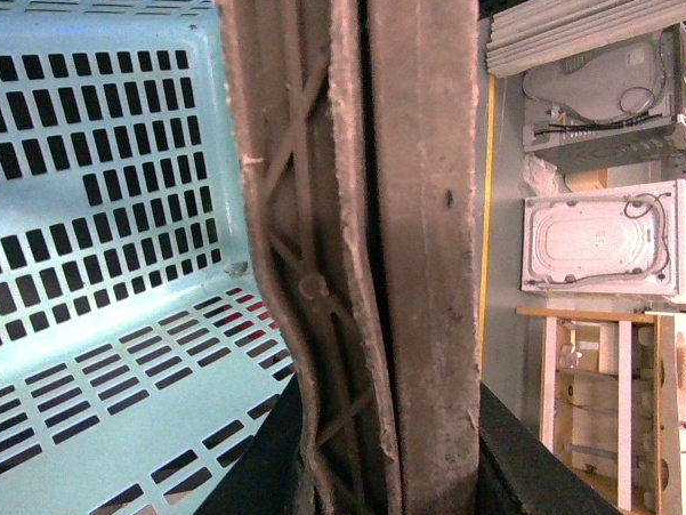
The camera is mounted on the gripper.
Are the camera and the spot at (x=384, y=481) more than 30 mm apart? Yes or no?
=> yes
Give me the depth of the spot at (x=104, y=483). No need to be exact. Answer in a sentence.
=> The distance between the lens and the spot at (x=104, y=483) is 229 mm.
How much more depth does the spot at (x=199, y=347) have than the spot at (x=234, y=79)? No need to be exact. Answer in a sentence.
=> Relative to the spot at (x=234, y=79), the spot at (x=199, y=347) is further back by 249 mm.
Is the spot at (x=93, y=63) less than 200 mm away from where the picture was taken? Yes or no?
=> no
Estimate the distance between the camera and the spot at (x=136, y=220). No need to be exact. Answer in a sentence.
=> The spot at (x=136, y=220) appears at a camera distance of 323 mm.
